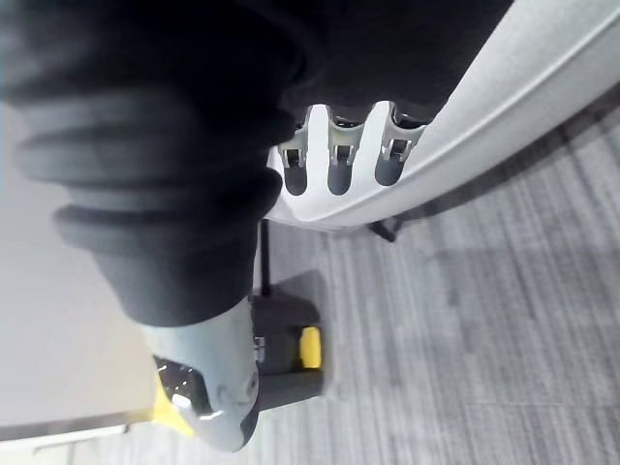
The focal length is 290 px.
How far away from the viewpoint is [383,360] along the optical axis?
2.568 feet

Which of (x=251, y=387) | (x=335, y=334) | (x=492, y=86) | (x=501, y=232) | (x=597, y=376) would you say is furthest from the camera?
(x=335, y=334)

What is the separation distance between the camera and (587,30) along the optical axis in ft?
0.875

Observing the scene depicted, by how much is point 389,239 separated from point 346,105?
0.782m

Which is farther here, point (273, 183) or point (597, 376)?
point (597, 376)

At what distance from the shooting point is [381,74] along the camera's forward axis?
70 mm

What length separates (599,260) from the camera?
47.6 cm

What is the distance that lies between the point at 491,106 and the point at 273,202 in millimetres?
371

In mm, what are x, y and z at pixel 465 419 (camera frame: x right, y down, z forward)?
(337, 366, 600)

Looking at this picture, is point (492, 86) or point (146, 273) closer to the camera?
point (146, 273)

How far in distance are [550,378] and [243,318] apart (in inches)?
26.01

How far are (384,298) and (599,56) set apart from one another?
632 mm

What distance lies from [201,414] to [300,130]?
10.6 centimetres

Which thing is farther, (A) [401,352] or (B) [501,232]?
(A) [401,352]

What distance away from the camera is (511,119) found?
1.138ft

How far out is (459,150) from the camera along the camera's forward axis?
1.249 ft

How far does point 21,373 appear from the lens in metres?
0.724

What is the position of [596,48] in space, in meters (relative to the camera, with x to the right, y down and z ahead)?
(0.297, -0.195, 0.284)

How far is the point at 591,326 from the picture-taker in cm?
47.1

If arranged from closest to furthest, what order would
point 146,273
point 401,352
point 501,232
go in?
point 146,273 → point 501,232 → point 401,352

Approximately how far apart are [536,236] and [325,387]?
718 millimetres

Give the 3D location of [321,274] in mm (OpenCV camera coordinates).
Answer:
(69, 116, 1053)

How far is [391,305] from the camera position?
0.789 m
